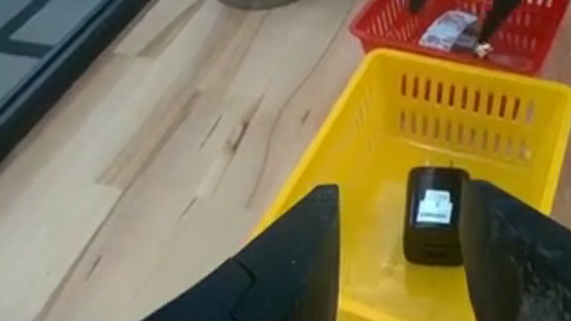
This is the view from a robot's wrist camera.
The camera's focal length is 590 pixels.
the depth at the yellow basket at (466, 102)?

311 millimeters

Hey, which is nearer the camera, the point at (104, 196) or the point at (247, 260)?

the point at (247, 260)

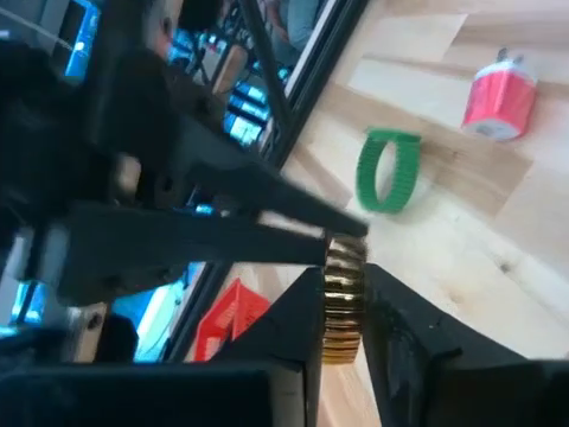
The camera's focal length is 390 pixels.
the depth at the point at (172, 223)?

109 millimeters

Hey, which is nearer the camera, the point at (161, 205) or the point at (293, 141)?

the point at (161, 205)

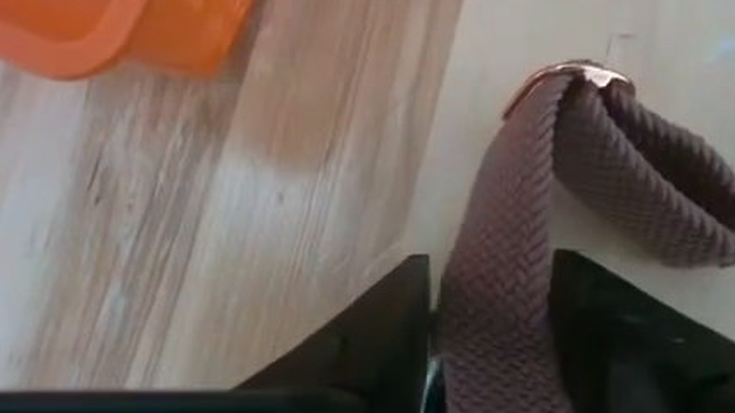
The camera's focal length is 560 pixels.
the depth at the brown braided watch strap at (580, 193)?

112 millimeters

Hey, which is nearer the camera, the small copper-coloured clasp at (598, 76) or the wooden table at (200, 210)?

the small copper-coloured clasp

